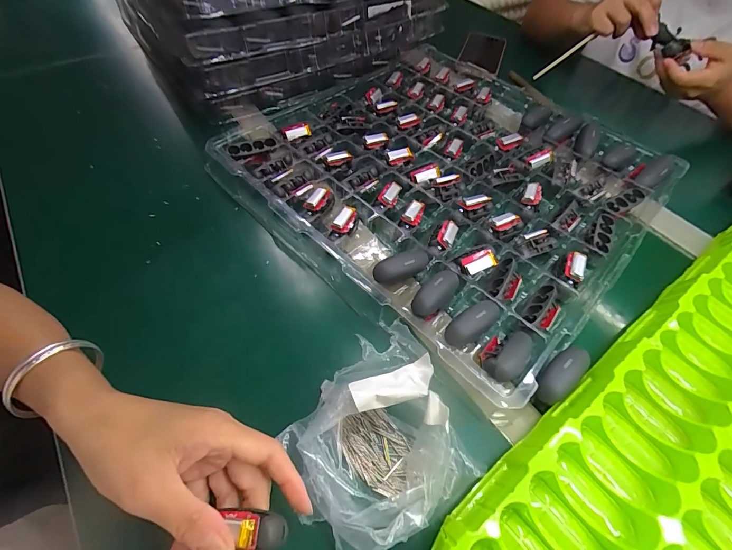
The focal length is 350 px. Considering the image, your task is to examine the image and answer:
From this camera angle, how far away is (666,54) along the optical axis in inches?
17.91

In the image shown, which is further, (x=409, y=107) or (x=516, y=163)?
(x=409, y=107)

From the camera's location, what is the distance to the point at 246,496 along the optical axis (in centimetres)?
23.4

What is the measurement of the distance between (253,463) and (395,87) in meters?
0.570

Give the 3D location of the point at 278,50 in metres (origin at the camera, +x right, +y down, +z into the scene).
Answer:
(-0.125, -0.320, 0.502)

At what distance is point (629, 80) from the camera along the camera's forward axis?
687mm

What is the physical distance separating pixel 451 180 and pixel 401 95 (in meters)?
0.212

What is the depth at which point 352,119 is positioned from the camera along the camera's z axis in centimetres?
51.3

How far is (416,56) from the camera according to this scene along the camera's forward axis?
0.638 m

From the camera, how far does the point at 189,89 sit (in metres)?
0.514

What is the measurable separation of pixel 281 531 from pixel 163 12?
60.2 cm

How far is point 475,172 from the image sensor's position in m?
0.462

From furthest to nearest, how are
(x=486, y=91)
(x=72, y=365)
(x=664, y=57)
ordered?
(x=486, y=91) > (x=664, y=57) > (x=72, y=365)

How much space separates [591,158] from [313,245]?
1.307 feet

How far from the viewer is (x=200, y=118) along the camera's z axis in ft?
1.769

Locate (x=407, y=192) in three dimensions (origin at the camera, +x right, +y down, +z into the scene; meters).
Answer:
(0.051, -0.101, 0.431)

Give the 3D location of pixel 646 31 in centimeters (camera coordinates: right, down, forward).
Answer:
(37.8, -32.8, 47.4)

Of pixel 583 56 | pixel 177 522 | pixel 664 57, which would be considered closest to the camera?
pixel 177 522

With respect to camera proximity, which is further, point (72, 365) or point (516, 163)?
point (516, 163)

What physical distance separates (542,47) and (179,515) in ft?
2.636

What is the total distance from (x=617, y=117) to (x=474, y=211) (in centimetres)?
54.4

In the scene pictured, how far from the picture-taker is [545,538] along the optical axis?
9.46 inches

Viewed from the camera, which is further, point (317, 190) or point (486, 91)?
point (486, 91)
